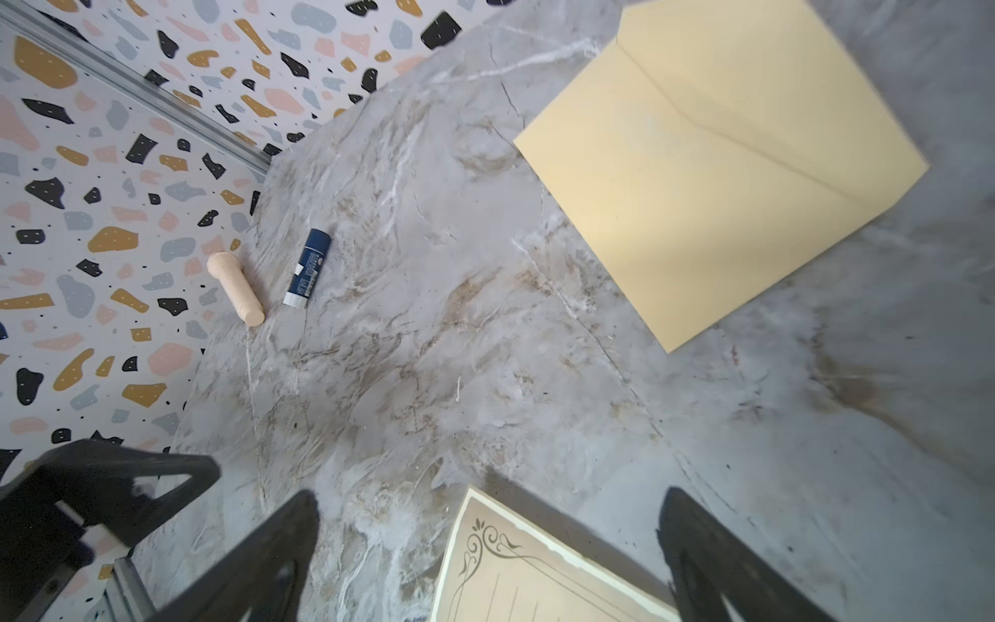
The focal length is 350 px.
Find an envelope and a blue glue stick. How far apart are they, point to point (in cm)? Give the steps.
Envelope: pixel (720, 147), depth ~ 20.6 cm
Blue glue stick: pixel (319, 240), depth ~ 45.1 cm
Difference across the image ~ 35.6 cm
Depth difference = 45.1 - 20.6 = 24.5 cm
Total distance = sqrt(difference across the image**2 + depth difference**2) = sqrt(35.6**2 + 24.5**2) = 43.2 cm
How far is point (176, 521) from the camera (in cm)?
49.2
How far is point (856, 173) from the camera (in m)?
0.165
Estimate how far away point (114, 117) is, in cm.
60.3
